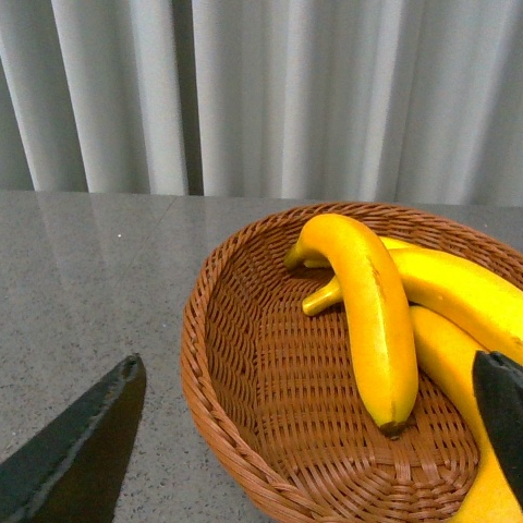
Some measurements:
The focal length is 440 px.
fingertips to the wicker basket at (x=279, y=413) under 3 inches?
no

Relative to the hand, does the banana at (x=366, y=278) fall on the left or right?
right

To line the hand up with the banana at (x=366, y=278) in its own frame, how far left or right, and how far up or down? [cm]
right: 6.1 centimeters, down: 8.0 centimeters

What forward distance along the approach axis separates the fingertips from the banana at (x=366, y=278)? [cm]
about 16.7 centimeters

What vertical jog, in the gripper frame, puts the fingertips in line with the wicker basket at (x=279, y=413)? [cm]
down: 14.7 centimeters

